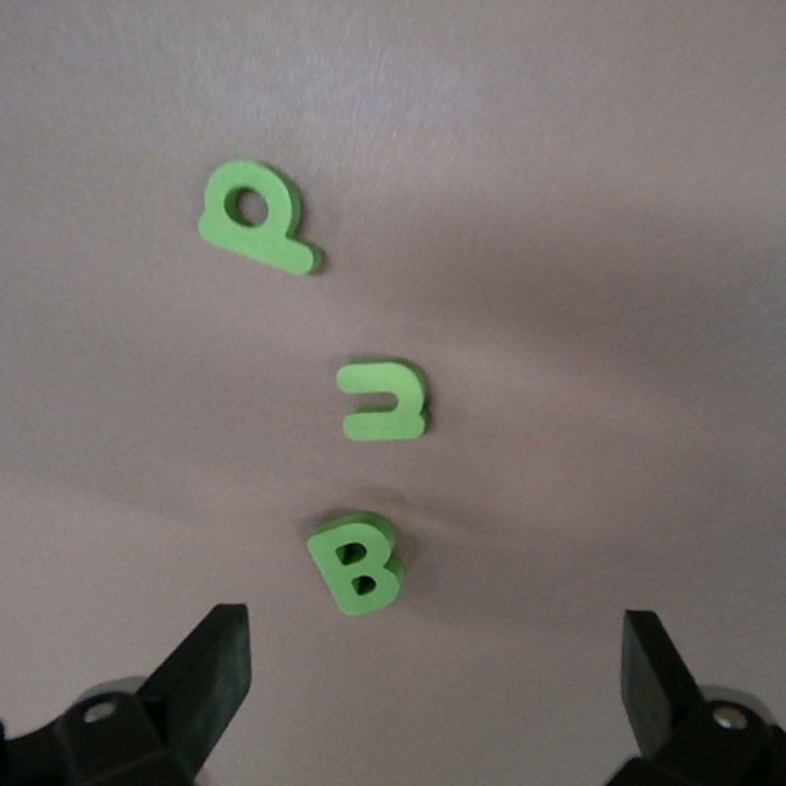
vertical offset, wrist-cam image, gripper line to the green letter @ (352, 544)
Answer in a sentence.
Nudge it 0.012 metres up.

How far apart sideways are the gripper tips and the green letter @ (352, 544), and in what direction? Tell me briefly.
0.030 metres to the left, roughly.

